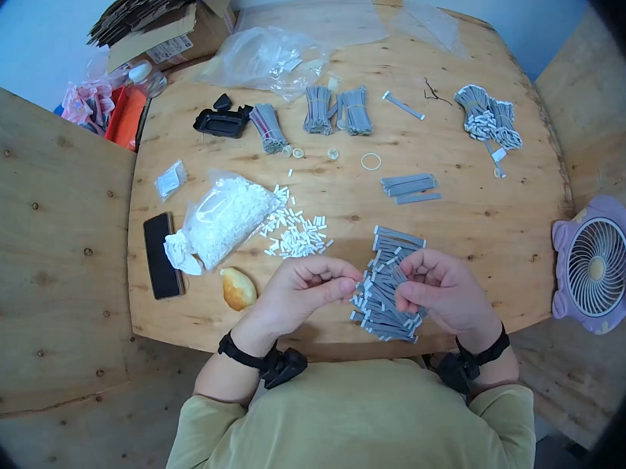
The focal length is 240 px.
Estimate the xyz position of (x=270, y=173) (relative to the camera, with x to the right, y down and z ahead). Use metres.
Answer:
(-0.072, -0.105, 0.402)

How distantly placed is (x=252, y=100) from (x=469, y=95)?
44.1 cm

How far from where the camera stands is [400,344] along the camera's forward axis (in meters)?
0.351

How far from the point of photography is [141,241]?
420 mm

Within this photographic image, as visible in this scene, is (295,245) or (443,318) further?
(295,245)

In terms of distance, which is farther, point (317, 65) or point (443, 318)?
point (317, 65)

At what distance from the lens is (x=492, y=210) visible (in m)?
0.355

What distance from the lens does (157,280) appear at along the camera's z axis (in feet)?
1.269

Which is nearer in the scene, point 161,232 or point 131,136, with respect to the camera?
point 161,232

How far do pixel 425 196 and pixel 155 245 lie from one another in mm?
503

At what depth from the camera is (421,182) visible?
1.202ft

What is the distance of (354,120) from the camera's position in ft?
1.198

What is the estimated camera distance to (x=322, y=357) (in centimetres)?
35.2

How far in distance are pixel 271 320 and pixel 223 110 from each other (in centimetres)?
41.1

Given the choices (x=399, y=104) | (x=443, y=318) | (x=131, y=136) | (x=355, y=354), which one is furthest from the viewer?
(x=131, y=136)

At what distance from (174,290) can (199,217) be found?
156mm

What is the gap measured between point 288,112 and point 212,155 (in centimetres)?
16.9

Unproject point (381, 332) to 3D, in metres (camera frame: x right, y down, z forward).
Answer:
(0.110, 0.155, 0.348)

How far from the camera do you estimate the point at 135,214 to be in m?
0.428

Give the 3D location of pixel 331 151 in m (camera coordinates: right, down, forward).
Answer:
(0.033, -0.139, 0.387)

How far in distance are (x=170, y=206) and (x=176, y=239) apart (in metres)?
0.085

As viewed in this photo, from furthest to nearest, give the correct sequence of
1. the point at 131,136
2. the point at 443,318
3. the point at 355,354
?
the point at 131,136
the point at 355,354
the point at 443,318

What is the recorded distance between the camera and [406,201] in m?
0.373
